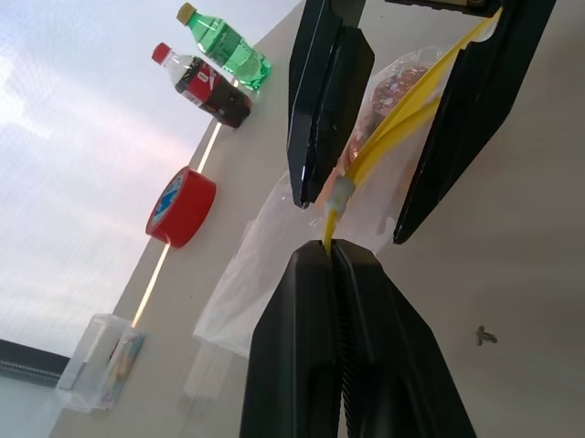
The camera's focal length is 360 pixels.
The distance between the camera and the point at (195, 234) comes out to 20.2 inches.
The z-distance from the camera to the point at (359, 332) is 2.5 inches.
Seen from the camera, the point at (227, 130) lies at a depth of 26.2 inches.
